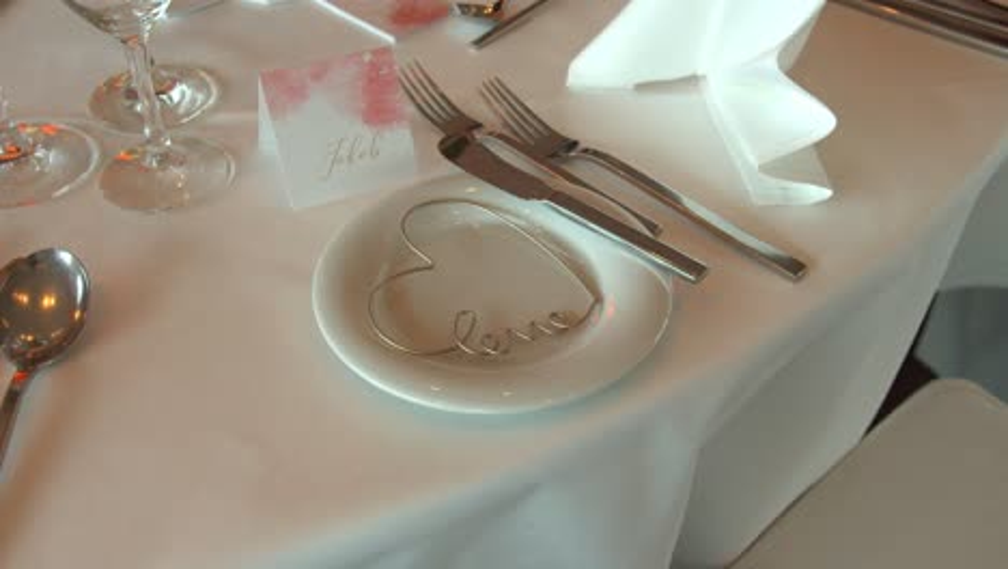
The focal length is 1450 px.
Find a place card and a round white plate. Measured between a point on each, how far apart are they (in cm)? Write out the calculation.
Place card: at (337, 128), depth ≈ 72.1 cm
Round white plate: at (485, 289), depth ≈ 67.5 cm
Gap across the image ≈ 10.9 cm
Depth gap = 72.1 - 67.5 = 4.6 cm
Straight-line distance = √(gap across the image² + depth gap²) = √(10.9² + 4.6²) = 11.8 cm
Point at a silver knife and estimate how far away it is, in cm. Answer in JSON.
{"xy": [563, 203], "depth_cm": 69.4}
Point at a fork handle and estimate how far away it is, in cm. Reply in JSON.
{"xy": [701, 214], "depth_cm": 71.4}
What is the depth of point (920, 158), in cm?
76.5
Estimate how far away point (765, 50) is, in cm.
74.8
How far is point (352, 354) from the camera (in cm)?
62.3
